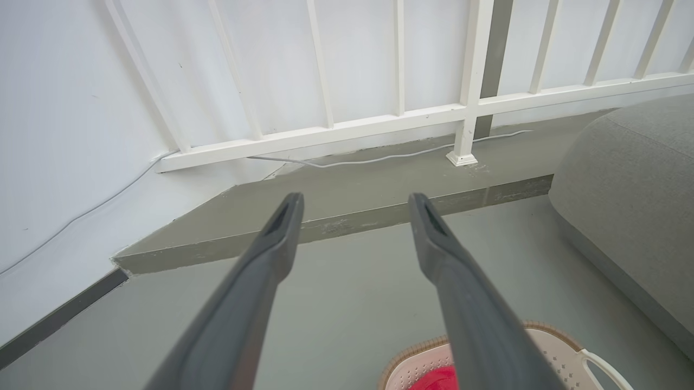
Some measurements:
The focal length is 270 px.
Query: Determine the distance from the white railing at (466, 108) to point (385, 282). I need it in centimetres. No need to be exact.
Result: Best guess: 51 cm.
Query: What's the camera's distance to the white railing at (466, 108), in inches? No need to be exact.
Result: I'd estimate 28 in.
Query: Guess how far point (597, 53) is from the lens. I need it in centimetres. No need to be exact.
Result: It's 71 cm away.
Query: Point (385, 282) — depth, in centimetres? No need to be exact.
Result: The depth is 60 cm.
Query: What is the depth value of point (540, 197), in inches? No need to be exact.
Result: It's roughly 30 in from the lens.
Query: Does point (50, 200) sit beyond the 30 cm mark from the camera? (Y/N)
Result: Y
